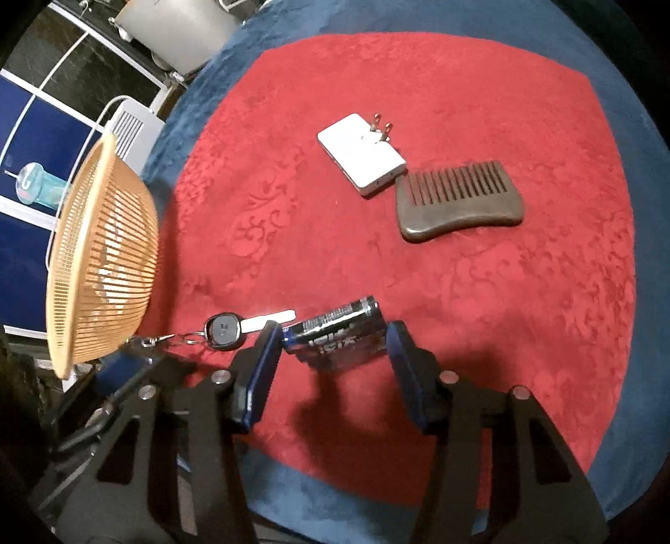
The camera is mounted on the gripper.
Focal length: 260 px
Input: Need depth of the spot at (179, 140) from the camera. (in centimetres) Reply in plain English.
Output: The distance from the camera to the spot at (179, 140) is 26.5 centimetres.
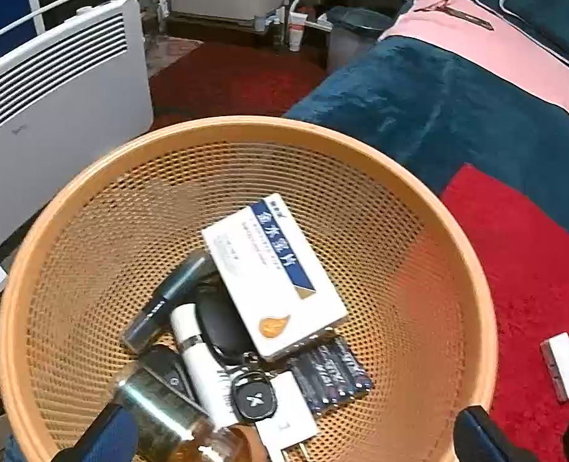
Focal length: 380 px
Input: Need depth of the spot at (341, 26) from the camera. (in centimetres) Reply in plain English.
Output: The distance from the camera to the spot at (341, 26) is 124.0 centimetres.
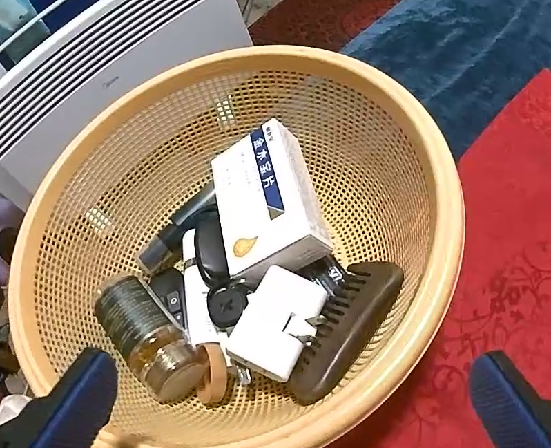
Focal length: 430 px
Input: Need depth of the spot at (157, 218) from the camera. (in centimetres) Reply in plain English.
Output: The distance from the camera to the spot at (157, 218) is 33.4 centimetres.
